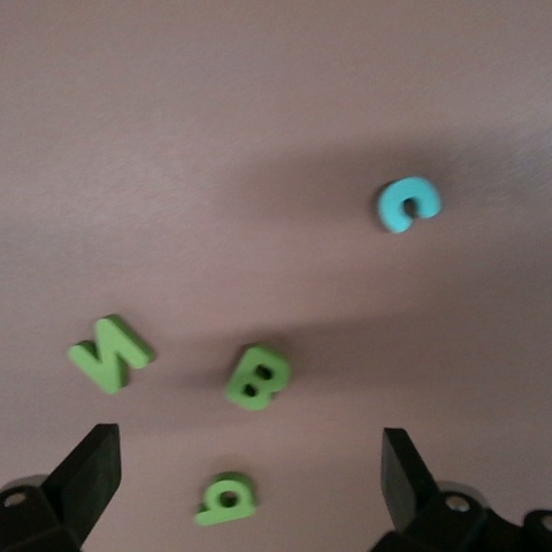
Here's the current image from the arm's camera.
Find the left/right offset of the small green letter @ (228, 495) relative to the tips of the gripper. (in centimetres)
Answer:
Left: 1.8 centimetres
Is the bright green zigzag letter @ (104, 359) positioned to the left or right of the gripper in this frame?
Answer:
Left
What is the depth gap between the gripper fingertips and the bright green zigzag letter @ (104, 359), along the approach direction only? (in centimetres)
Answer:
5.8 centimetres
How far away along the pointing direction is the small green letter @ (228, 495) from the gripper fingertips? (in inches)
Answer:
2.8 inches
